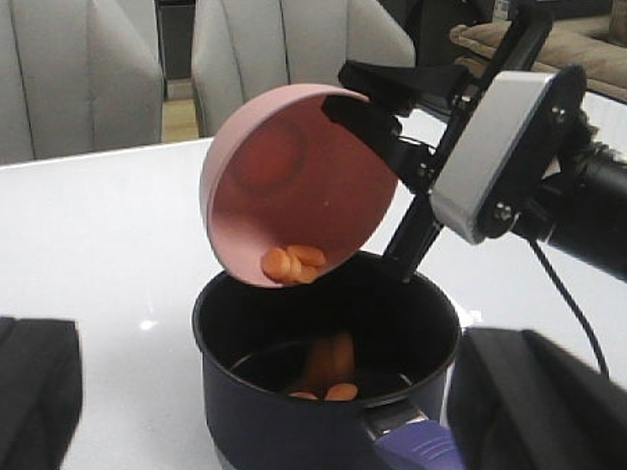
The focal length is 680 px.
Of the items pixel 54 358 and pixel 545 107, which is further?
pixel 545 107

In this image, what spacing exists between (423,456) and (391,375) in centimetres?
16.8

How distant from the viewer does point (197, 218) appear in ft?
2.423

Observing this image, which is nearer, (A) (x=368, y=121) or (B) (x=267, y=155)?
(A) (x=368, y=121)

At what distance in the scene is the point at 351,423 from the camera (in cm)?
37.3

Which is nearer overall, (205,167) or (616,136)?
(205,167)

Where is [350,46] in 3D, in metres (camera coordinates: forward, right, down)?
(1.437, 0.077, -0.399)

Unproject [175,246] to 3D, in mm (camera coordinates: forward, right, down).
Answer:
(684, -140, 11)

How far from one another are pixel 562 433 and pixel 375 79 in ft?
1.033

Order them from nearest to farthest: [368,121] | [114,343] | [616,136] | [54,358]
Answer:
[54,358]
[368,121]
[114,343]
[616,136]

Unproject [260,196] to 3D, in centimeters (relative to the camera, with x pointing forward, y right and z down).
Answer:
(44.5, -3.5, -2.6)

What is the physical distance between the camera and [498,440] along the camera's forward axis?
0.303ft

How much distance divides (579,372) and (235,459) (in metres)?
0.364

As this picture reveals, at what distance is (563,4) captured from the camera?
206.4 centimetres

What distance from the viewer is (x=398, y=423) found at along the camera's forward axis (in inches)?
14.50

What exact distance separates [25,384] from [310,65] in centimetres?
141.1

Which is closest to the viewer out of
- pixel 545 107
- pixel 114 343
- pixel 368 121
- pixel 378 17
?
pixel 545 107

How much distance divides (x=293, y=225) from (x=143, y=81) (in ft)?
2.964

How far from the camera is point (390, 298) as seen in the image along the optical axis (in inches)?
19.50

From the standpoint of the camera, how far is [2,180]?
2.640 ft

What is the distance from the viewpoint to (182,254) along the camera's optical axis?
0.671 meters

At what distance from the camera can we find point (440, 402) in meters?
0.416

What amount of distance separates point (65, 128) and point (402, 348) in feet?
3.367
